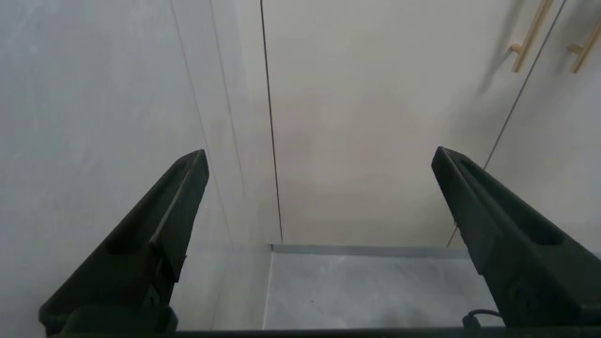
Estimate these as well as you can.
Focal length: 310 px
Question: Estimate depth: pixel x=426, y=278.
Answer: About 77.9 centimeters

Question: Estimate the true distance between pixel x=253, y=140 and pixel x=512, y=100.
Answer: About 42.9 centimeters

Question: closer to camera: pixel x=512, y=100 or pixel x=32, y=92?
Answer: Pixel x=32, y=92

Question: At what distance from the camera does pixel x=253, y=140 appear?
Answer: About 51.5 centimeters

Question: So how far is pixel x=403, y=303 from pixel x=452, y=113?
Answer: About 48.1 centimeters

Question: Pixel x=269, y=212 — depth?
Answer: About 65.6 centimeters

